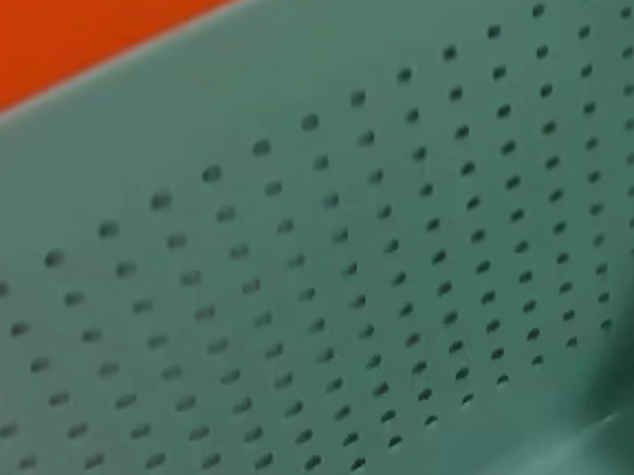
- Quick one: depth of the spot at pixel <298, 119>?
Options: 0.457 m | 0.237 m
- 0.237 m
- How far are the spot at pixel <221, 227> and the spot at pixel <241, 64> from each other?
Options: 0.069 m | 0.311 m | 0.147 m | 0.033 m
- 0.033 m
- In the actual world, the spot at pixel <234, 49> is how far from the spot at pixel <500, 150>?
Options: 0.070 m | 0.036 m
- 0.070 m
